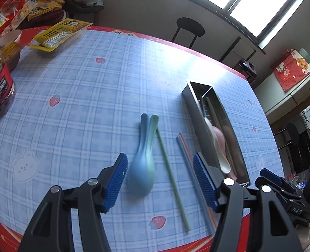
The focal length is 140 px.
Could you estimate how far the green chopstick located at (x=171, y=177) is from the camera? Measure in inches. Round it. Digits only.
9
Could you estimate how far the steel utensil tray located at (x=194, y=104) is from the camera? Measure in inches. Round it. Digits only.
12
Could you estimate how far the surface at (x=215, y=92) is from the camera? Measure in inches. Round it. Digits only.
13
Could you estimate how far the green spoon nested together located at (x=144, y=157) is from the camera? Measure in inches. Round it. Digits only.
8
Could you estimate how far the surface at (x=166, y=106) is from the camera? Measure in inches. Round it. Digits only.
12
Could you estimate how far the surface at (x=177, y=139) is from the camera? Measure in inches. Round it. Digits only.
11
